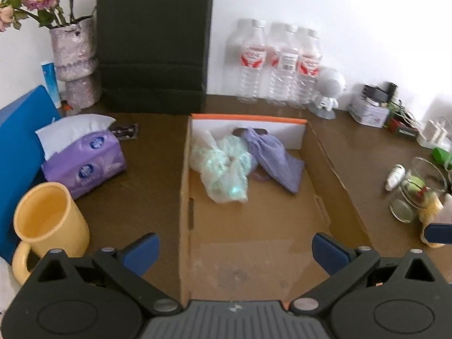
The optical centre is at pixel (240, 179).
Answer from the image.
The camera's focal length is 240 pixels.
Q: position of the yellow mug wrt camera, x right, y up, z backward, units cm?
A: (-27.6, -6.6, -27.0)
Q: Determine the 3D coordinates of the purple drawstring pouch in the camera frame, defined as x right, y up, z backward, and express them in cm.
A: (6.2, 3.3, -39.3)
